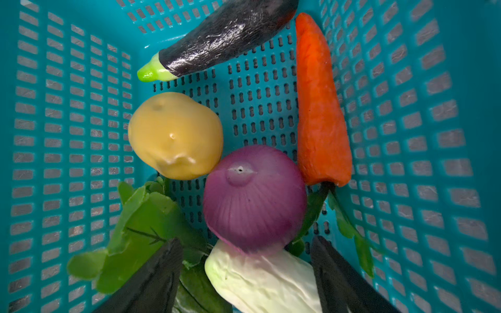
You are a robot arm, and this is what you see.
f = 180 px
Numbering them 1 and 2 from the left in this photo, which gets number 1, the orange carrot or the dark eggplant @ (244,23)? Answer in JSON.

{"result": "the dark eggplant"}

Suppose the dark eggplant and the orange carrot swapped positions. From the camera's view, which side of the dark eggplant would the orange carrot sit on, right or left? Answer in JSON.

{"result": "left"}

